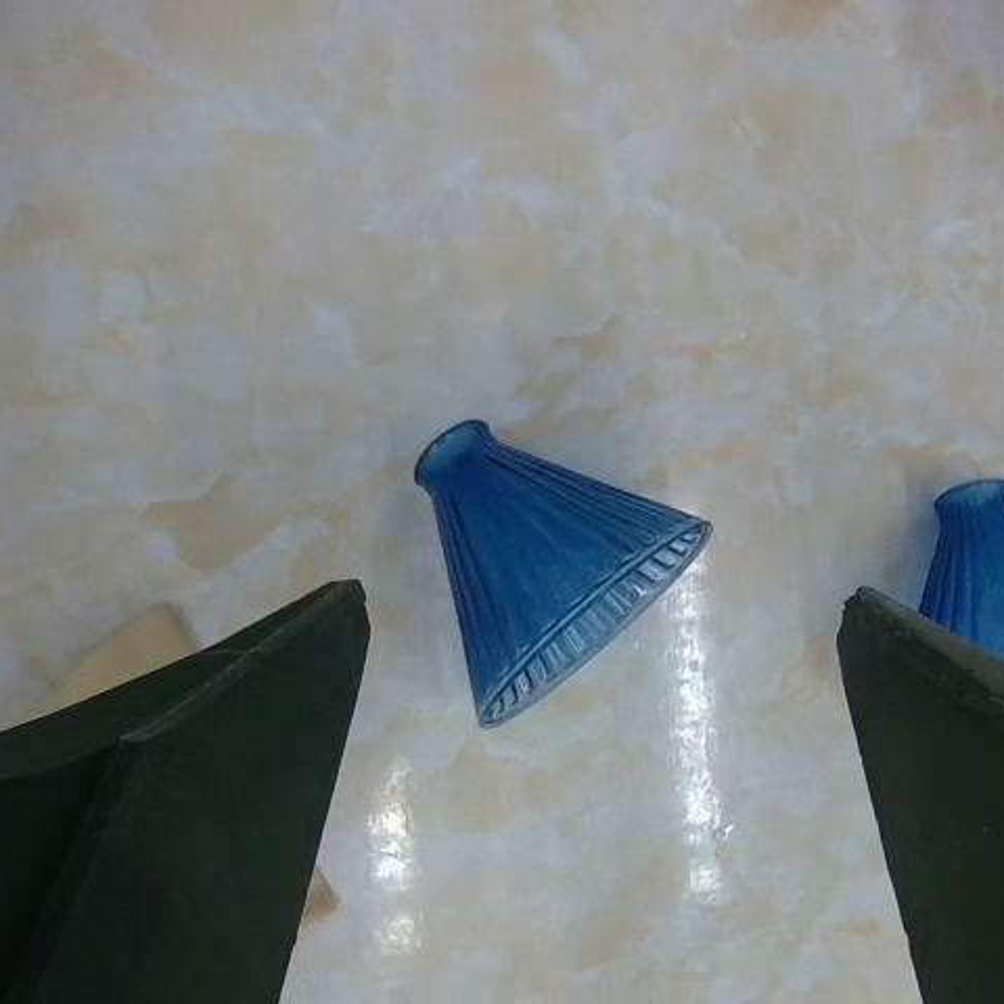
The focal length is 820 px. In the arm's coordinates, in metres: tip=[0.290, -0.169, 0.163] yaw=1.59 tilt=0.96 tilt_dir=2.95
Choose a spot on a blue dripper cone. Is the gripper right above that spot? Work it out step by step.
Blue dripper cone: pixel (561, 555)
Going straight down, the gripper lands at: (515, 589)
Error right in the picture: about 0.013 m
Error up in the picture: about 0.010 m
Picture right, in the arm's axes = (cos(yaw), sin(yaw)) = (cos(1.59), sin(1.59)) = (-0.019, 1.000)
Picture up, in the arm's axes = (-sin(yaw), cos(yaw)) = (-1.000, -0.019)
Move = error right * picture right + error up * picture up = 0.013 * (-0.019, 1.000) + 0.010 * (-1.000, -0.019) = (-0.010, 0.013) m
Target = tip + move = (0.290, -0.169) + (-0.010, 0.013) = (0.280, -0.156) m
Distance to move = sqrt((-0.010)^2 + 0.013^2) = 0.016 m
Lined up (within 0.02 m)? 0.016 < 0.02, so yes
